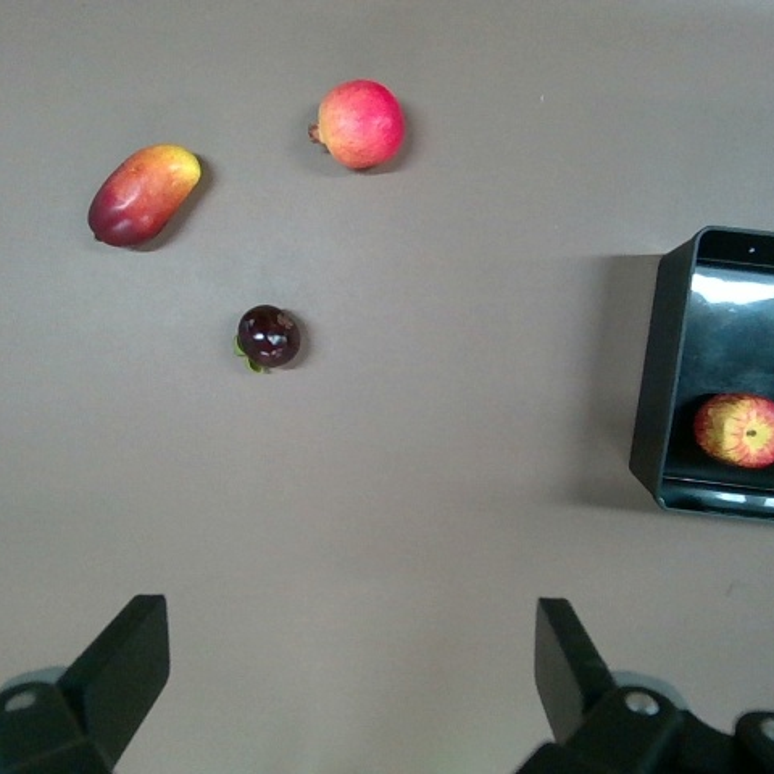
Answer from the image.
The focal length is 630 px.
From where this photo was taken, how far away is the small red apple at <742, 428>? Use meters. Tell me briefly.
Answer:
The estimated depth of the small red apple at <742, 428> from the camera is 0.56 meters.
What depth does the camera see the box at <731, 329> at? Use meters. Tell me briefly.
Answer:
The box at <731, 329> sits 0.61 meters from the camera.
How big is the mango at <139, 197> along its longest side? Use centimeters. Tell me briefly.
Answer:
Along its longest axis, the mango at <139, 197> measures 12 centimeters.
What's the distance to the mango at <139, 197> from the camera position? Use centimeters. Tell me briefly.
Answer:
The range from the camera to the mango at <139, 197> is 58 centimeters.
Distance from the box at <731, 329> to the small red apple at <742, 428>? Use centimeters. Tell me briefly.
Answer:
Between the small red apple at <742, 428> and the box at <731, 329>, the distance is 11 centimeters.
